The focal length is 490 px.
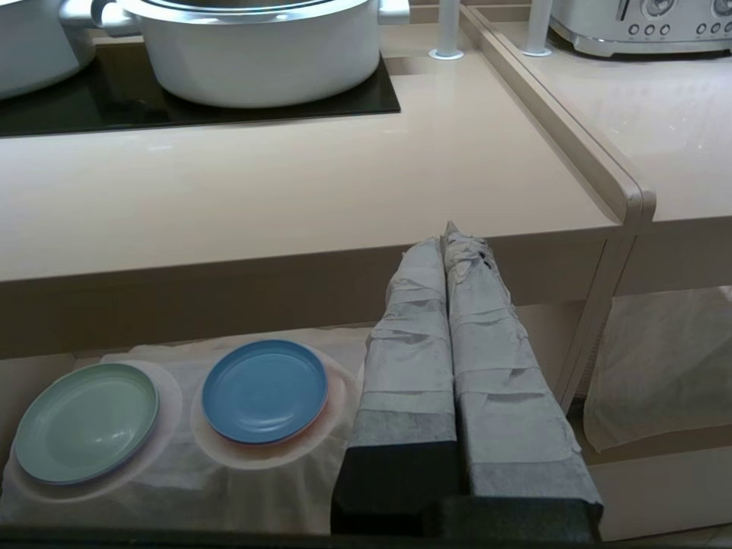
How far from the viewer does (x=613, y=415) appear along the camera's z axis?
0.779 m

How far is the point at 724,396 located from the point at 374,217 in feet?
2.407

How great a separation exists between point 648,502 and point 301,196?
34.17 inches

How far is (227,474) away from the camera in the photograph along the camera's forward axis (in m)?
0.704

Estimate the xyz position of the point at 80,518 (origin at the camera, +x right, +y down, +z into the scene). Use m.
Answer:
(-0.385, 0.330, 0.682)

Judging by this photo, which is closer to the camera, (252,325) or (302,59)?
(252,325)

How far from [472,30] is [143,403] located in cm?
81.0

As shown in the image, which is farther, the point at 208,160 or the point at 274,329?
the point at 208,160

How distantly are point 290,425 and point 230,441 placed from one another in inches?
3.50

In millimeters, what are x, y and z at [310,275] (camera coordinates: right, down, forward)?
(-47, 1, 420)

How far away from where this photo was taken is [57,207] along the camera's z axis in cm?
47.5

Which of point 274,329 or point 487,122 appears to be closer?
point 274,329

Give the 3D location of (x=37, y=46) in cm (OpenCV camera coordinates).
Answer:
(-42.2, -29.4, 65.8)

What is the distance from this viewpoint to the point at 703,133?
546 millimetres

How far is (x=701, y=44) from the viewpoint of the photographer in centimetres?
72.1

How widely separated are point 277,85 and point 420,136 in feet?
0.608

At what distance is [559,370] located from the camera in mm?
574

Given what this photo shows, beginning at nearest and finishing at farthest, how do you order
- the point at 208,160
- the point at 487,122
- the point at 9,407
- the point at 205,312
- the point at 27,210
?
the point at 205,312 < the point at 27,210 < the point at 208,160 < the point at 487,122 < the point at 9,407

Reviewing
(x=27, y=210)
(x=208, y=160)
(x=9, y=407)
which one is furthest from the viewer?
(x=9, y=407)

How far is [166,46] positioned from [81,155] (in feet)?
0.526

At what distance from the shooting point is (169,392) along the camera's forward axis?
0.805 metres

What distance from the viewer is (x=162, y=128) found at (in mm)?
602

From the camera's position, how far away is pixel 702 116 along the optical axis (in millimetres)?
582
